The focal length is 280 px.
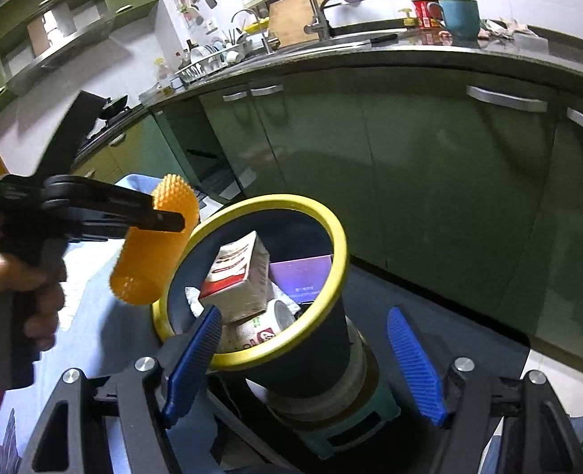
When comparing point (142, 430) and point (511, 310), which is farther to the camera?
point (511, 310)

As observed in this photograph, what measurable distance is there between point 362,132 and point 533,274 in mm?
551

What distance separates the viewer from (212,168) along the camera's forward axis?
153.3 centimetres

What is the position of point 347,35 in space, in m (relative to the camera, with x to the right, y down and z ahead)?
(0.218, -0.818, 0.885)

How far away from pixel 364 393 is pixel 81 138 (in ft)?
1.852

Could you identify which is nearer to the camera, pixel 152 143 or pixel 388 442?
pixel 388 442

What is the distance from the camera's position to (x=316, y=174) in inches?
34.34

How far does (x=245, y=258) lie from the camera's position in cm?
28.4

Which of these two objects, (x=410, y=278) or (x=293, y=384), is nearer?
(x=293, y=384)

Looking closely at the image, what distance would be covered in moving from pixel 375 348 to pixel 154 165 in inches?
73.56

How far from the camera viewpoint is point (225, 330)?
26.4 centimetres

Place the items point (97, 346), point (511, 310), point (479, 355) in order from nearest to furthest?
1. point (97, 346)
2. point (511, 310)
3. point (479, 355)

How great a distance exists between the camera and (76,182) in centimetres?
13.7

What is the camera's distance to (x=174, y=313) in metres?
0.312

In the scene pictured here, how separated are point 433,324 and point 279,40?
1456 millimetres

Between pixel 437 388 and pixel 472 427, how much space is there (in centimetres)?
1.8

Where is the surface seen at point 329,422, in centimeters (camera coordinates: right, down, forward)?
(7.0, 35.6, 44.1)

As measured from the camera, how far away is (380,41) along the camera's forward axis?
0.491 metres

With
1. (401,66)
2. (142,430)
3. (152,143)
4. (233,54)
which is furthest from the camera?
(152,143)

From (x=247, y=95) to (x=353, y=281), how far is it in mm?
806

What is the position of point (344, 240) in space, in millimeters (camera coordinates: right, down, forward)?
(54, 4, 276)

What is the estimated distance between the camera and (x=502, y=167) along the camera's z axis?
400 millimetres

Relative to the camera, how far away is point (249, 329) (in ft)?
0.827
